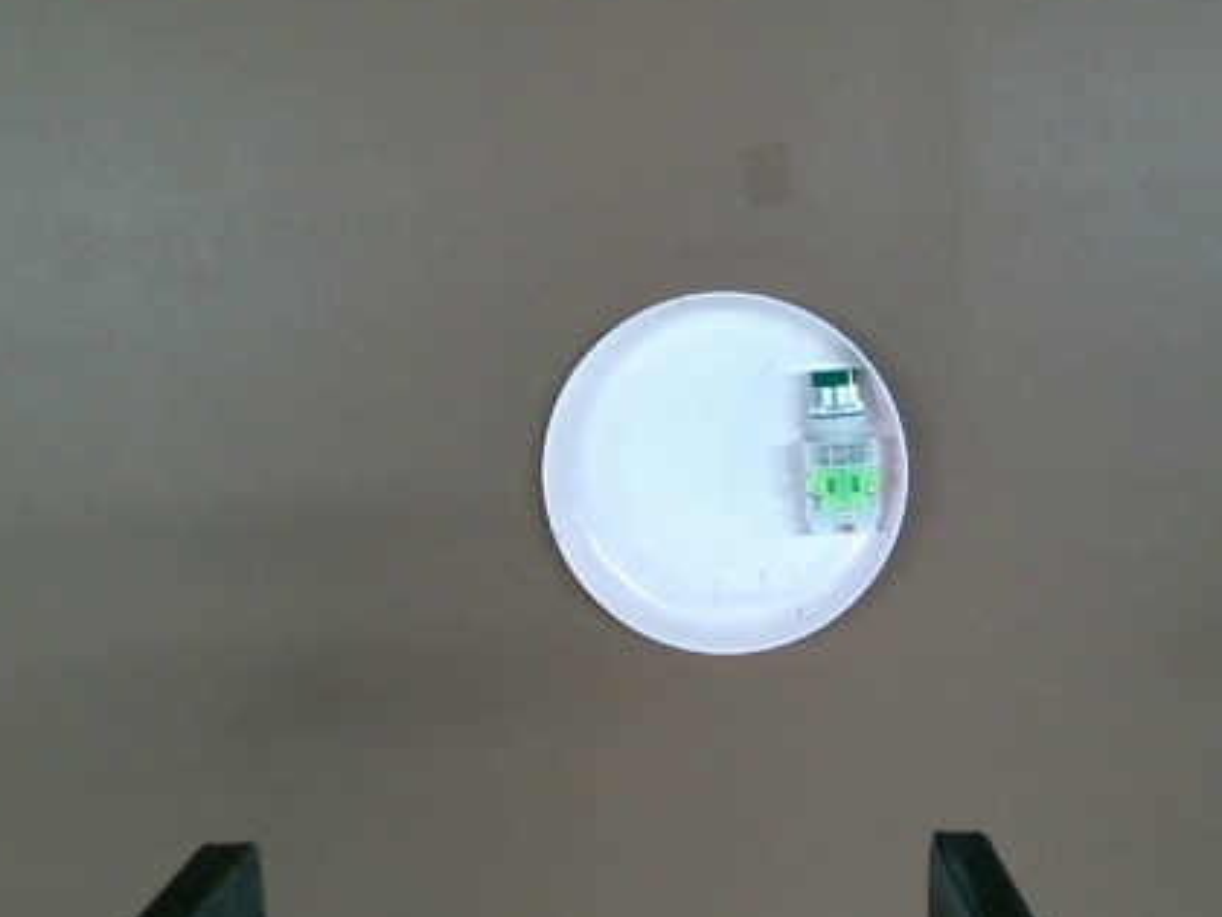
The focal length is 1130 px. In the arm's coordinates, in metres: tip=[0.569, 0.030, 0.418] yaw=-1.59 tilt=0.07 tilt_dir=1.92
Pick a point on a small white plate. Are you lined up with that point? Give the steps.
Small white plate: pixel (682, 414)
Going straight down, the gripper lands at: (713, 460)
Offset right in the picture ≈ -0.015 m
Offset up in the picture ≈ 0.025 m
Picture right, in the arm's axes = (cos(yaw), sin(yaw)) = (cos(-1.59), sin(-1.59)) = (-0.019, -1.000)
Picture up, in the arm's axes = (-sin(yaw), cos(yaw)) = (1.000, -0.019)
Move = offset right × picture right + offset up × picture up = -0.015 × (-0.019, -1.000) + 0.025 × (1.000, -0.019) = (0.025, 0.015) m
New position = tip + move = (0.569, 0.030) + (0.025, 0.015) = (0.594, 0.045) m
Distance to move = √(0.025² + 0.015²) = 0.029 m
Lined up (within 0.02 m)? 0.029 ≥ 0.02, so no
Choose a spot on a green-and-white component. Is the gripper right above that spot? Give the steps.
Green-and-white component: pixel (836, 452)
Going straight down, the gripper lands at: (713, 460)
Offset right in the picture ≈ 0.061 m
Offset up in the picture ≈ 0.007 m
Picture right, in the arm's axes = (cos(yaw), sin(yaw)) = (cos(-1.59), sin(-1.59)) = (-0.019, -1.000)
Picture up, in the arm's axes = (-sin(yaw), cos(yaw)) = (1.000, -0.019)
Move = offset right × picture right + offset up × picture up = 0.061 × (-0.019, -1.000) + 0.007 × (1.000, -0.019) = (0.006, -0.061) m
New position = tip + move = (0.569, 0.030) + (0.006, -0.061) = (0.575, -0.031) m
Distance to move = √(0.006² + (-0.061)²) = 0.061 m
Lined up (within 0.02 m)? 0.061 ≥ 0.02, so no
